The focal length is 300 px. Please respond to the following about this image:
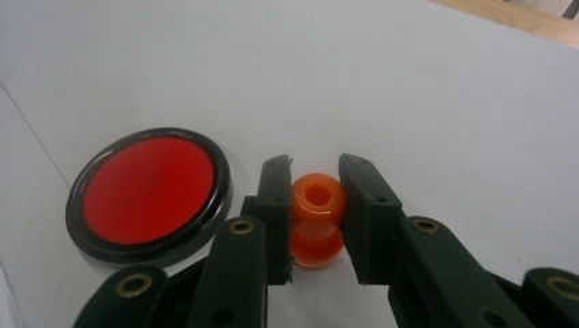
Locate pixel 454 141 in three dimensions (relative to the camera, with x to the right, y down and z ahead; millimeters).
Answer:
(89, -12, 159)

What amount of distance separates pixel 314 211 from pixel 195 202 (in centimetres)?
5.9

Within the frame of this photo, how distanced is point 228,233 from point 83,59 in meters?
0.220

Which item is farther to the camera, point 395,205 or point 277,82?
point 277,82

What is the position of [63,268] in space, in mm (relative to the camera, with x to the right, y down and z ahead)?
(-92, 43, 120)

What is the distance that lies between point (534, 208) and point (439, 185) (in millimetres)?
41

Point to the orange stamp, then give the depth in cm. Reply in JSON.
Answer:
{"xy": [316, 219], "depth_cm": 8.7}

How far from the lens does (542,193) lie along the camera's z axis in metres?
0.137

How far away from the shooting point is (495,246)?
0.400 ft

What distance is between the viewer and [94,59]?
0.214 meters

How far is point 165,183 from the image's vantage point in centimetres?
13.0

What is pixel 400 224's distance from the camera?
0.071 m

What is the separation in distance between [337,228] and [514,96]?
6.45 inches

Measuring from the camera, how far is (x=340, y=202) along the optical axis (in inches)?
3.49

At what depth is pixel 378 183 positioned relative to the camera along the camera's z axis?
8.2 centimetres

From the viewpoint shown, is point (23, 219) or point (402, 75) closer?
point (23, 219)

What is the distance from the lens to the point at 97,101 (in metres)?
0.184

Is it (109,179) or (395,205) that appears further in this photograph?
(109,179)
